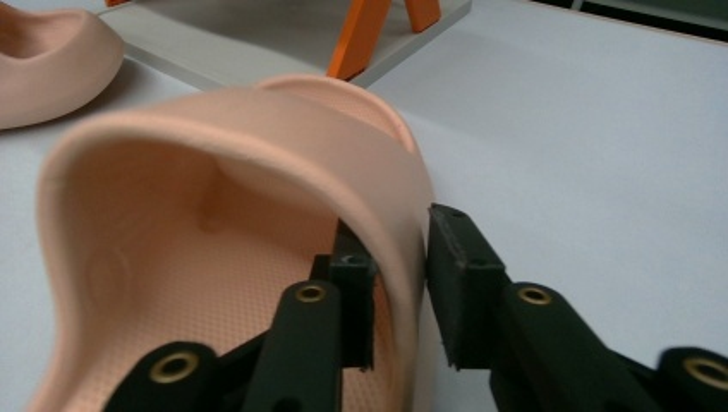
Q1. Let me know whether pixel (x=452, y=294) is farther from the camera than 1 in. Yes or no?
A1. yes

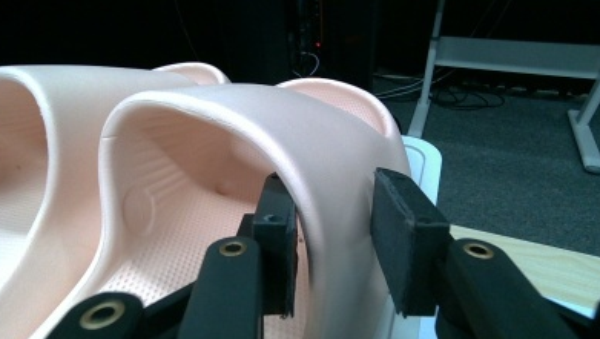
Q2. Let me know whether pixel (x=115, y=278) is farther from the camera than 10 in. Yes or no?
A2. no

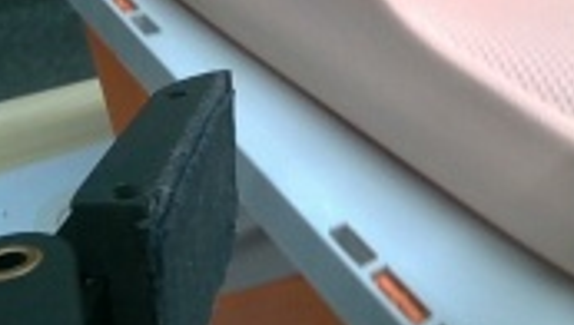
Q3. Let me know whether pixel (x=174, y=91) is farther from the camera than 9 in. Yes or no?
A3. no

